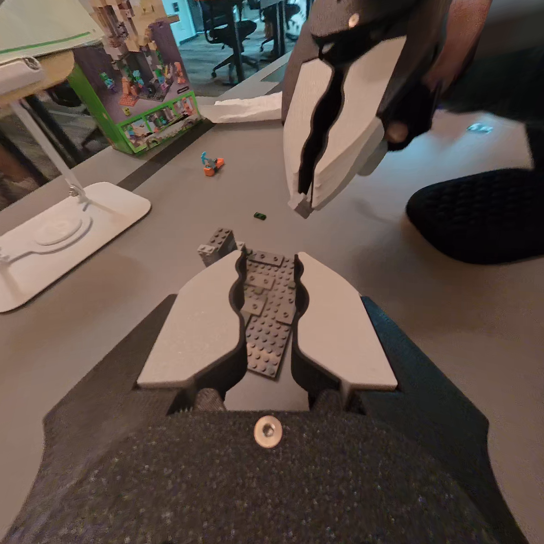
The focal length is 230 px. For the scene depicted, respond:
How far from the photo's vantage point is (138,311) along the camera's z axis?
0.253 m

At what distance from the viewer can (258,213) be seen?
0.324m

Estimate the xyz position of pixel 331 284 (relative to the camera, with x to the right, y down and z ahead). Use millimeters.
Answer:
(25, 5, 99)

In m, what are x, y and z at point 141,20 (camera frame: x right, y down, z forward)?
(-0.223, -0.430, 0.395)

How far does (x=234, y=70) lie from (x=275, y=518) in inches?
164.36

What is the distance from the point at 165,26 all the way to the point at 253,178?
1.115ft

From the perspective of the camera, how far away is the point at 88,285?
0.921ft

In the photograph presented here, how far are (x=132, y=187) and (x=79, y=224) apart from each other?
10.8 cm

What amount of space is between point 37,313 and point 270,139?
1.484 feet

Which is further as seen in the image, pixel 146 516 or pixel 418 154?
pixel 418 154

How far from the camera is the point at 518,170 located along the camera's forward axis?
0.297m

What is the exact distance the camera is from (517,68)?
16.6cm

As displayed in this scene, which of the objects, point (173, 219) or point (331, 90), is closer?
point (331, 90)

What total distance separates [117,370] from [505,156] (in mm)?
528

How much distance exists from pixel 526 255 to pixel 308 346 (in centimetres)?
30.0

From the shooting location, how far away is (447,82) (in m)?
0.165

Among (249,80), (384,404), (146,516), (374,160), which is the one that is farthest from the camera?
(249,80)

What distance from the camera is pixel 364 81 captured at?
5.01 inches

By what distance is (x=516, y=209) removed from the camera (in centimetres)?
25.8

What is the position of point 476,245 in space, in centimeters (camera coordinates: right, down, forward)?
(21.1, -2.8, 24.0)

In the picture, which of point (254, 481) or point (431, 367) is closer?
point (254, 481)

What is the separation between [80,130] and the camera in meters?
2.426

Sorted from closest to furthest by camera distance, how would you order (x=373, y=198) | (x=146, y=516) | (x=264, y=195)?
(x=146, y=516) → (x=373, y=198) → (x=264, y=195)
